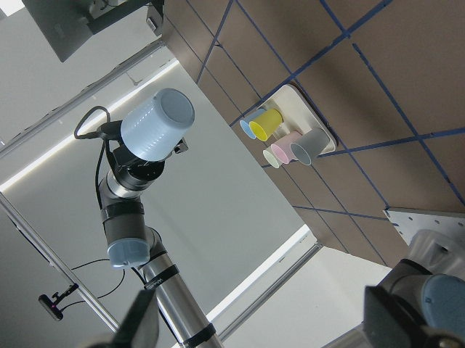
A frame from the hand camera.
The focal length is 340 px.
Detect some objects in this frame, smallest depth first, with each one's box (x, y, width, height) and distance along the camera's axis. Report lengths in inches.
gray plastic cup: [291, 128, 39, 37], 34.5 in
white plastic tray: [259, 84, 77, 70], 37.5 in
pink plastic cup: [270, 131, 32, 33], 39.1 in
yellow plastic cup: [249, 109, 34, 32], 40.4 in
blue plastic cup: [240, 108, 26, 31], 43.1 in
black monitor: [23, 0, 141, 62], 45.1 in

